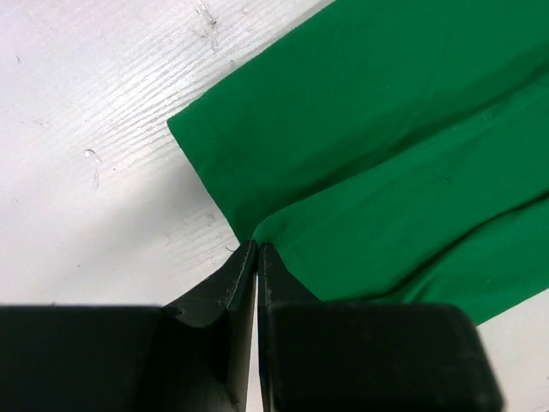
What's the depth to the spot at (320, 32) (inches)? 6.9 in
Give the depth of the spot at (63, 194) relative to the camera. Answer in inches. 7.5 in
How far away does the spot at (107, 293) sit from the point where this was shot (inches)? 8.4 in
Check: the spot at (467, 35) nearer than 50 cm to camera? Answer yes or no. yes
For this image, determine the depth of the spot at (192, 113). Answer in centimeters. 18.3 cm
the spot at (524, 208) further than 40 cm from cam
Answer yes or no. no
